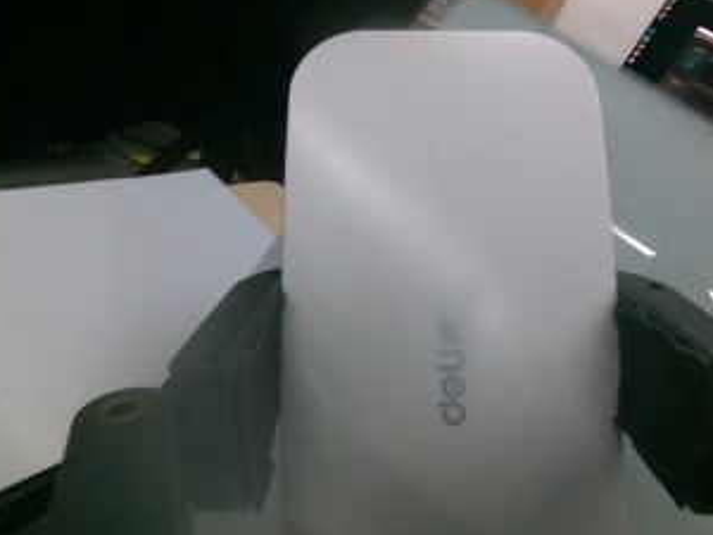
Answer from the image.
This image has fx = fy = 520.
Depth reading at the point at (448, 284)?
Answer: 3.5 inches
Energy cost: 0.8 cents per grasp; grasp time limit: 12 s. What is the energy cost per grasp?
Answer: 0.8 cents.
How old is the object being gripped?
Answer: The photo can't show how old it is.
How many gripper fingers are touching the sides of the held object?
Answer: Two.
depth of the spot at (253, 43) relative to the board at (450, 241), how much more
Answer: 56.1 inches
How far away from the viewer does the spot at (467, 407) sit?
Answer: 3.3 inches
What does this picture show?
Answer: A smooth silvery-grey object with rounded corners is held between two dark gripper fingers, with a white sheet-like surface to the left and a grey-green surface behind.
What distance is there between the board at (450, 241) and the spot at (402, 426)?
Answer: 1.3 inches
